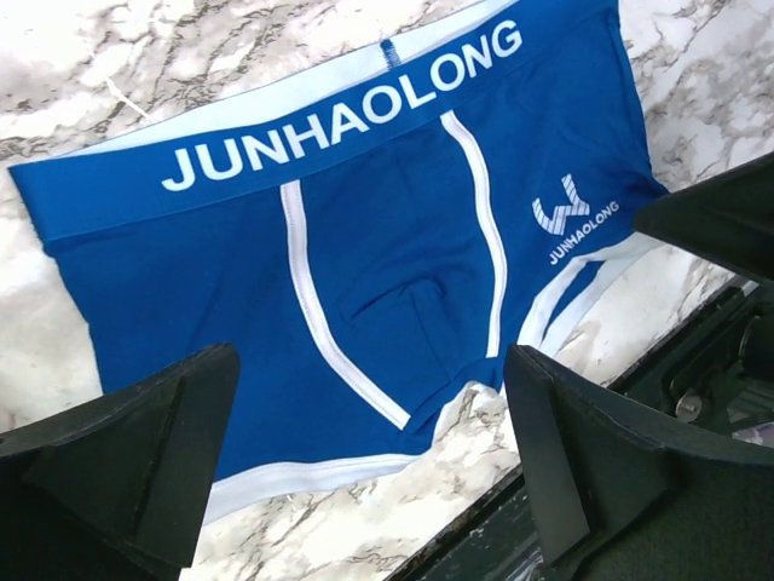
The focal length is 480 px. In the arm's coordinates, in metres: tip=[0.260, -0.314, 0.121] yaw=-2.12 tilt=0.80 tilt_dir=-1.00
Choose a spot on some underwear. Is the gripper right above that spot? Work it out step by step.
Underwear: at (388, 214)
Going straight down, the gripper lands at: (296, 302)
Error right in the image: about 0.049 m
Error up in the image: about 0.043 m
Image right, in the arm's axes = (cos(yaw), sin(yaw)) = (cos(-2.12), sin(-2.12)) = (-0.522, -0.853)
Image up, in the arm's axes = (-sin(yaw), cos(yaw)) = (0.853, -0.522)
Move = error right * image right + error up * image up = 0.049 * (-0.522, -0.853) + 0.043 * (0.853, -0.522) = (0.011, -0.064) m
Goal = tip + move = (0.260, -0.314) + (0.011, -0.064) = (0.271, -0.378) m
Distance to move = sqrt(0.011^2 + (-0.064)^2) = 0.065 m
Lined up (within 0.02 m)? 0.065 >= 0.02, so no
